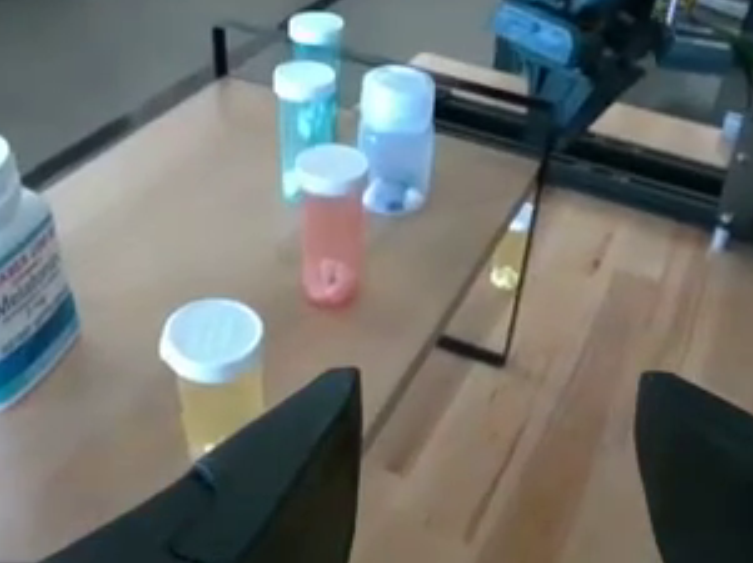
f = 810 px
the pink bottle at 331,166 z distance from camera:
0.29 meters
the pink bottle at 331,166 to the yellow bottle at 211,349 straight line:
0.10 meters
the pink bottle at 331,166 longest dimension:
0.06 meters
